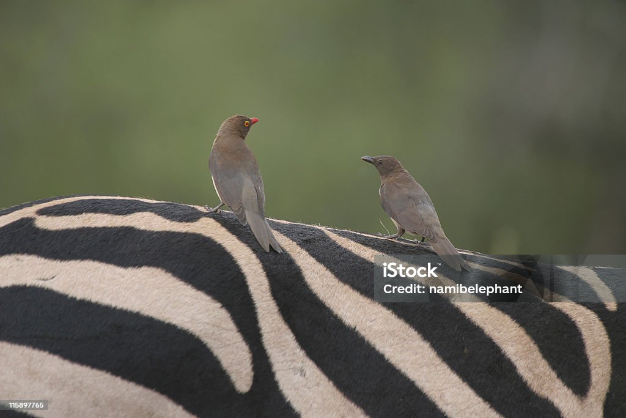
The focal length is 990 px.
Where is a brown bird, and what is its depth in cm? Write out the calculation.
Pixel: (239, 179)
Edge pixels: (225, 121), (263, 249)
Span in the image = √((263 - 225)² + (249 - 121)²) = 134 px
Physical span ≈ 16.8 cm
Distance from the camera = focal length · physical span / span in the image = 990 · 16.8 / 134 = 124.1 cm
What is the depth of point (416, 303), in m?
1.081
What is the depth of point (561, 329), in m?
1.090
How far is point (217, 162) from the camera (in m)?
1.264
